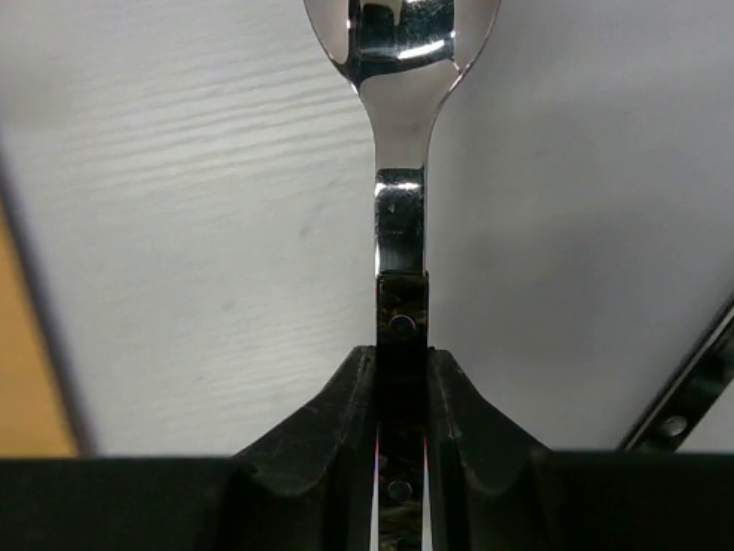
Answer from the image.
The distance from the camera to the white dinner table seen at (155, 148) is 18 centimeters.
The distance from the camera to the point at (361, 380) is 12 centimeters.
The distance from the camera to the point at (60, 304) is 19 centimeters.
